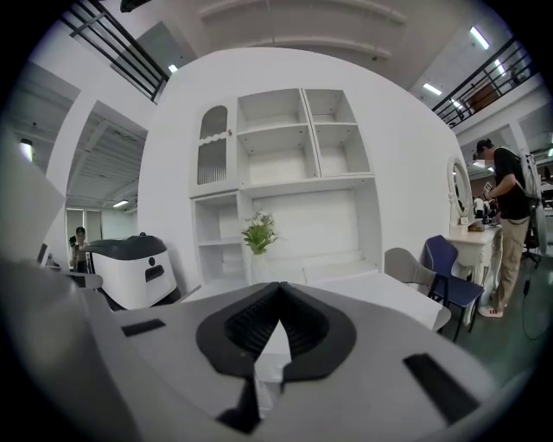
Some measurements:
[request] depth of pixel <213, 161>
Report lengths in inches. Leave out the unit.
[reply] 24.3
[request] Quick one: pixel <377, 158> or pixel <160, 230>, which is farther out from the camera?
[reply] pixel <160, 230>
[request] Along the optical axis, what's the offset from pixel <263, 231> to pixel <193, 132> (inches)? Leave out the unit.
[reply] 6.5
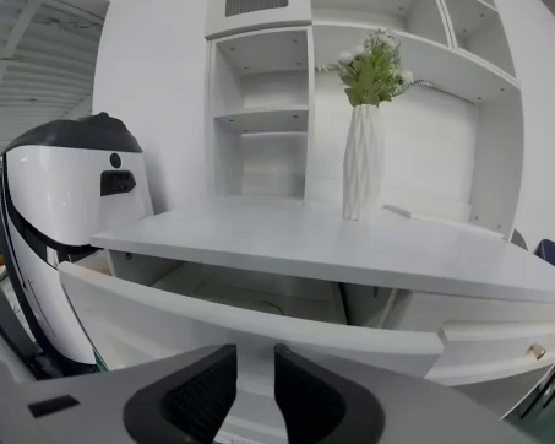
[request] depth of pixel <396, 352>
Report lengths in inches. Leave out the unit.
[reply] 3.5
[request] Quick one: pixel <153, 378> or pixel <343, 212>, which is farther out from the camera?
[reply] pixel <343, 212>
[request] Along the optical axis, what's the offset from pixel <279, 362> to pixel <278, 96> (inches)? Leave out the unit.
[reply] 23.0
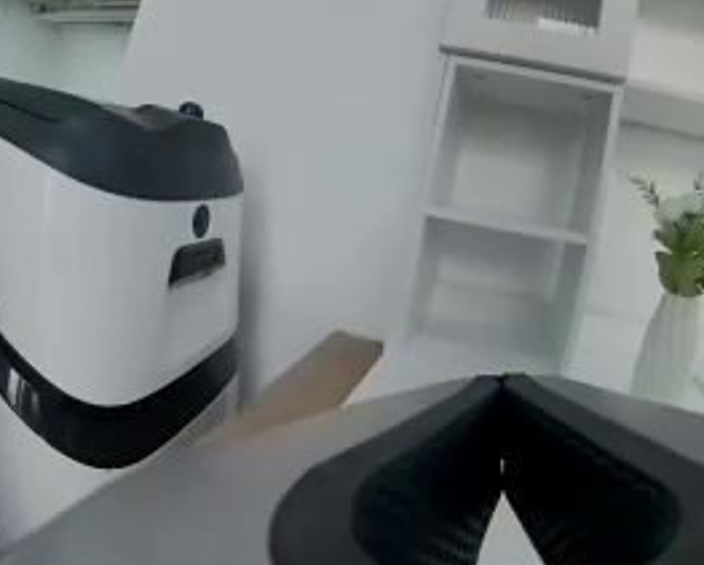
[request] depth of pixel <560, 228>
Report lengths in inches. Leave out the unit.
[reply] 22.1
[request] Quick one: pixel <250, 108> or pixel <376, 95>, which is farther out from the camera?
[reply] pixel <250, 108>
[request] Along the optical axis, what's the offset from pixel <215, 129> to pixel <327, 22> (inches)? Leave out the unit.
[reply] 6.5
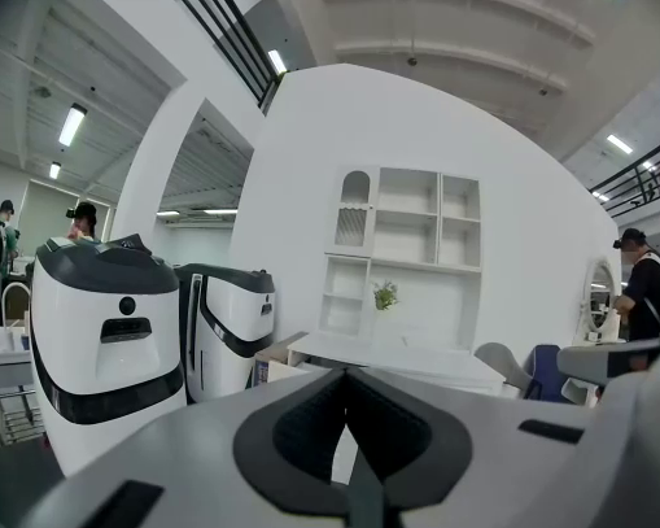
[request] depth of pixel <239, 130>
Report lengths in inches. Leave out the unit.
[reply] 63.7
